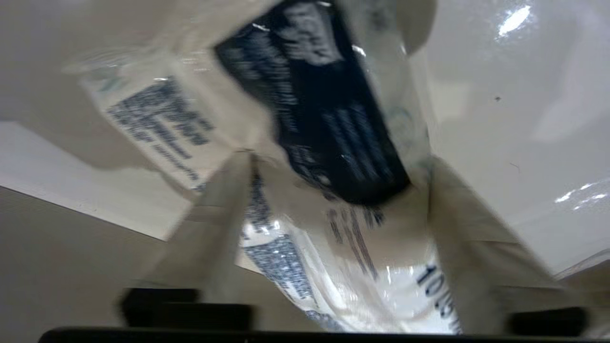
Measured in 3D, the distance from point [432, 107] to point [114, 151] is 0.155 m.
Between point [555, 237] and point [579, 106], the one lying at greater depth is point [555, 237].
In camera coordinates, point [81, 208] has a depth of 0.174 m.
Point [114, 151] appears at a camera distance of 0.154 m.
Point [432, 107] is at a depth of 0.143 m.
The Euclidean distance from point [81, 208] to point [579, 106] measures 0.258 m.
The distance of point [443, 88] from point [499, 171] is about 0.062 m.
